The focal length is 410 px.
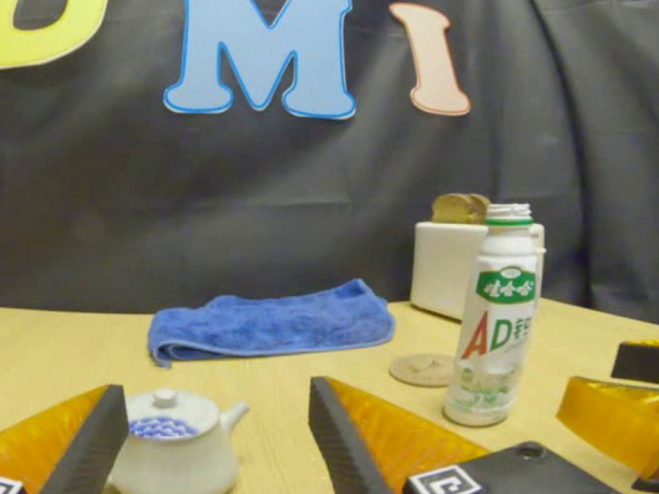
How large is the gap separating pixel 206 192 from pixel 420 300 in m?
0.447

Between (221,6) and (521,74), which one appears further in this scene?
(521,74)

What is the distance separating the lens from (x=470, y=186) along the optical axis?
842 millimetres

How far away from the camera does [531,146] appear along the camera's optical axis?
2.733ft

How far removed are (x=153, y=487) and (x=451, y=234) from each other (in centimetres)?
58.6

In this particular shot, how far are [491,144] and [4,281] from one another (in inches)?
42.03

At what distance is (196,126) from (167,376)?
1.522 feet

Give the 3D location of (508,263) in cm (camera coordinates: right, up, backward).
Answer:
(13.9, -1.6, -28.4)

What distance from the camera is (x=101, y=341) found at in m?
0.492

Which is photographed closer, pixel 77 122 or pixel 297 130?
pixel 77 122

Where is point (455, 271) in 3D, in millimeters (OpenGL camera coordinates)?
(213, -49, -647)

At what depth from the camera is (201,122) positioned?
0.630 metres

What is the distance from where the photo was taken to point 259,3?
0.633 m

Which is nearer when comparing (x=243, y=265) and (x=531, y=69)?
(x=243, y=265)

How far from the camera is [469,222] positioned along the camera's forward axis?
25.17 inches

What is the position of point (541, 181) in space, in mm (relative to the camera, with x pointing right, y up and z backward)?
(512, 156, -834)

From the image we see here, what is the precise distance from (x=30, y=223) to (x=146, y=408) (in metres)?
0.560

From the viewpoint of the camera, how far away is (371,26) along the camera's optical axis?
2.376 ft

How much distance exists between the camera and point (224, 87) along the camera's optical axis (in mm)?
632

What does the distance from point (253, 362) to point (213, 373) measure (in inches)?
2.37

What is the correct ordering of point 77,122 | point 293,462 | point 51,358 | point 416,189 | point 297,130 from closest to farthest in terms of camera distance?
point 293,462 < point 51,358 < point 77,122 < point 297,130 < point 416,189

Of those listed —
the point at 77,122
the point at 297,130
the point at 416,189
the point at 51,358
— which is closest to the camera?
the point at 51,358

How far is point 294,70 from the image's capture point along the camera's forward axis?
2.216 ft
